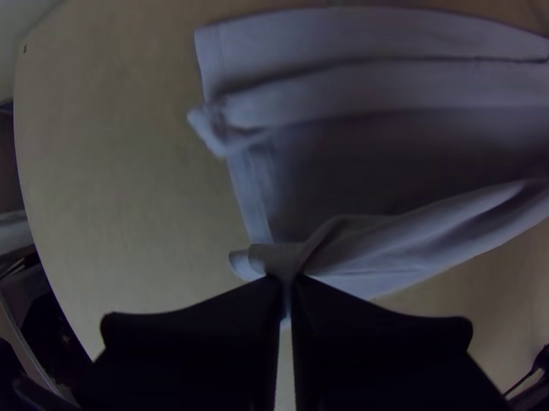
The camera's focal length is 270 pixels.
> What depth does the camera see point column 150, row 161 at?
Around 7.6 inches.
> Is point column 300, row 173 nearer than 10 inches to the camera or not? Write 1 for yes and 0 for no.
1
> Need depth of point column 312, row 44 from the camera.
Around 6.9 inches.
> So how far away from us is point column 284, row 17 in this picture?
Around 6.9 inches.
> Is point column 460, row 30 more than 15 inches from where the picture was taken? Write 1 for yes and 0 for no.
0
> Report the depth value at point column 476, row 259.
Around 7.4 inches.
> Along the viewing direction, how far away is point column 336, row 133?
Around 7.2 inches.
